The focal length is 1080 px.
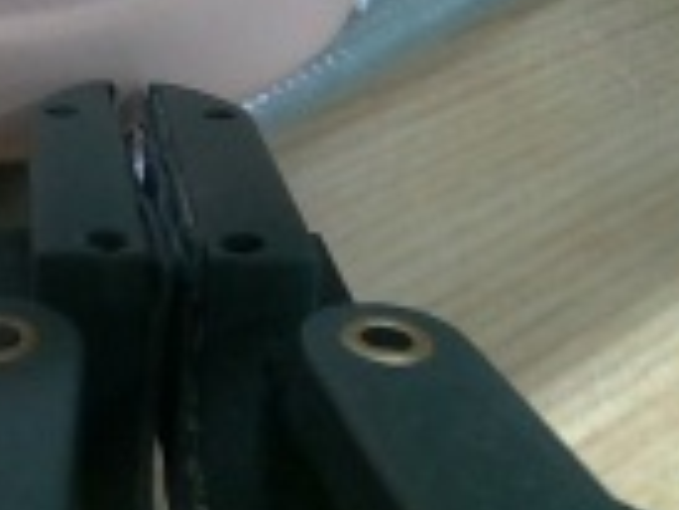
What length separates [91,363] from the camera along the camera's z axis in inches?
3.10

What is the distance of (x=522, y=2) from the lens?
0.524ft

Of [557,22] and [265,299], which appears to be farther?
[557,22]

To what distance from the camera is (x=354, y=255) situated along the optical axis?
13.5cm

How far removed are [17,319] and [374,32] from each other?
82mm

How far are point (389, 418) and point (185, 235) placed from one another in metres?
0.023

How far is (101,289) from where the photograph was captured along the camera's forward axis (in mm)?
77

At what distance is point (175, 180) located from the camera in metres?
0.089

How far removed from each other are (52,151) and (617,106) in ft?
0.296

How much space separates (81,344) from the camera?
0.072 m

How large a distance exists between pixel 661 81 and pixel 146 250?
0.329 feet

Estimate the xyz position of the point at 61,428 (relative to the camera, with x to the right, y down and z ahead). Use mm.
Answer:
(-17, 11, 64)

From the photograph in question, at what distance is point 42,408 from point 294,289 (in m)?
0.022

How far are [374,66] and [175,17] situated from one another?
44 millimetres

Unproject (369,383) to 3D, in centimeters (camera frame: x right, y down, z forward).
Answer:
(0.1, 0.8, 7.2)

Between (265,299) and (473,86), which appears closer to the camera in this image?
(265,299)

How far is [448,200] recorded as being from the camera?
142 millimetres

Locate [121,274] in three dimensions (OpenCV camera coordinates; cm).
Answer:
(-1.6, 0.1, 7.7)

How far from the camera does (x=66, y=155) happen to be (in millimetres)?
87

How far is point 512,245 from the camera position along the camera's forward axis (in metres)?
0.141
